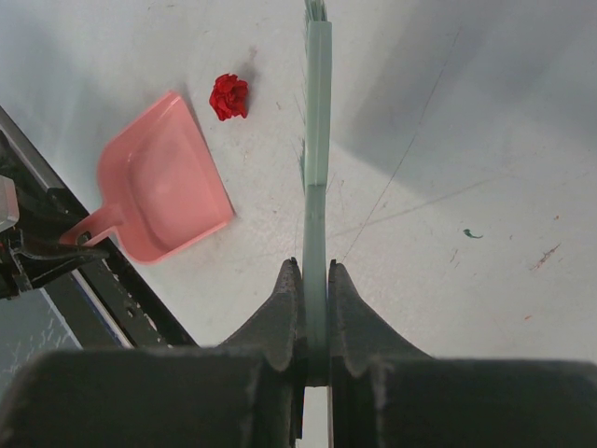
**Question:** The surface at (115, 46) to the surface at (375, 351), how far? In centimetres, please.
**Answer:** 49.7 cm.

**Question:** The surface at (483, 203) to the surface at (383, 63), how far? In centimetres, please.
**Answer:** 12.4 cm.

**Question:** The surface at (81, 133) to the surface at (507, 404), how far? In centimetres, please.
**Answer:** 56.2 cm.

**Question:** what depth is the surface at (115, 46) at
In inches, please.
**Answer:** 18.1 in.

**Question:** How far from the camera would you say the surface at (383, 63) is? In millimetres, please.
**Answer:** 289 mm.

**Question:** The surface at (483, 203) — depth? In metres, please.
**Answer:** 0.257 m.

